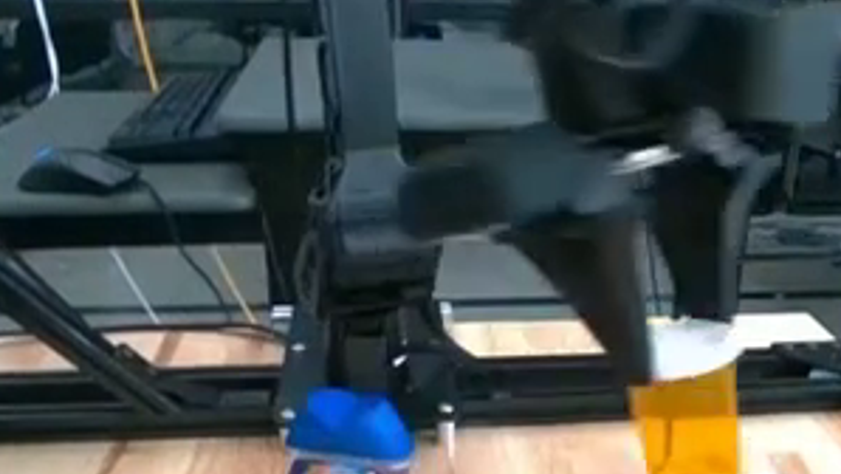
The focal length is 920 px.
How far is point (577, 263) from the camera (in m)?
0.310
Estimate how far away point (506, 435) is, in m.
0.636
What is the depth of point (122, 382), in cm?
61.4
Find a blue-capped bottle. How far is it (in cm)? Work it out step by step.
Location: (348, 441)
Endpoints: (289, 472), (410, 472)
Size in pixels = 410 − 289 = 121 px
Physical size ≈ 6.6 cm
Depth = focal length × physical size / size in pixels = 920 × 6.6 / 121 = 50.2 cm
